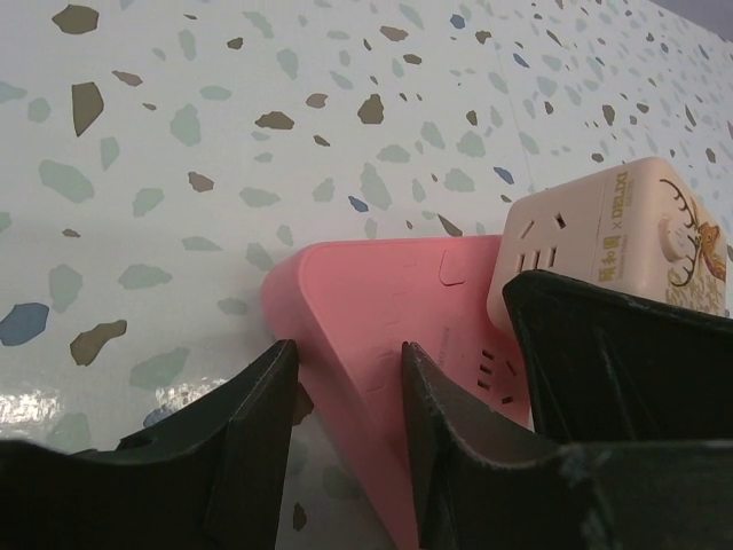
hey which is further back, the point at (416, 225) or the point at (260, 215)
The point at (416, 225)

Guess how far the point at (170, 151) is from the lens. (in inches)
About 7.4 inches

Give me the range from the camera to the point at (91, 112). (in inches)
About 7.0 inches

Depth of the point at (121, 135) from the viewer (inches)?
About 7.1 inches

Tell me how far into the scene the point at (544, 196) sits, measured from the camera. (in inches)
About 6.3 inches

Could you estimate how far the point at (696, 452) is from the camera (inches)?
About 1.3 inches

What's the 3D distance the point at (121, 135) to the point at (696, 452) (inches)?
About 8.2 inches

